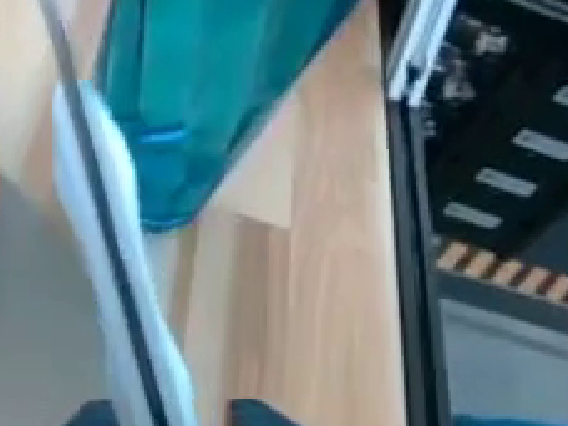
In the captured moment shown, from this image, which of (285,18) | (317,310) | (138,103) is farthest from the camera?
(317,310)

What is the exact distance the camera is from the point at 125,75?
0.961 feet

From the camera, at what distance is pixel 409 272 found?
0.40m

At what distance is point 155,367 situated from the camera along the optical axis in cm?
9.5

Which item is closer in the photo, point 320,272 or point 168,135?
point 168,135

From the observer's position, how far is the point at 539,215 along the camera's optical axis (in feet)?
2.21

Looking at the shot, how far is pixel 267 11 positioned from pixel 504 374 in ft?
4.58

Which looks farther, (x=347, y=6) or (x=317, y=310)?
(x=317, y=310)

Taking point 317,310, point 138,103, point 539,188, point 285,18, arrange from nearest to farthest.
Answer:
point 285,18 → point 138,103 → point 317,310 → point 539,188

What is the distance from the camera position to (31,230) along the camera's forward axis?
31.7cm

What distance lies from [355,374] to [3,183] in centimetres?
16.8

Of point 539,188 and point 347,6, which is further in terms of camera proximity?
point 539,188

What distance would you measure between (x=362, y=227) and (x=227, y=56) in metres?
0.15

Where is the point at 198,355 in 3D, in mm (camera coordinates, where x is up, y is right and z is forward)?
(-56, -34, 318)

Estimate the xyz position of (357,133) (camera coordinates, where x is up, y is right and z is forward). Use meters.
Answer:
(0.041, 0.035, 0.449)

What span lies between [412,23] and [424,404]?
0.23 meters

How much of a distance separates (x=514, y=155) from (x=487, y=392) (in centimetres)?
95.9

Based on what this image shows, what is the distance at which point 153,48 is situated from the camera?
0.28 meters

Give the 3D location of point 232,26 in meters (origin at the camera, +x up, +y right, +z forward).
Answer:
(0.059, -0.018, 0.267)

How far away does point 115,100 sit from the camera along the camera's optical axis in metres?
0.30

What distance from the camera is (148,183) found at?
0.32 m

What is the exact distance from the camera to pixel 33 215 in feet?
1.06
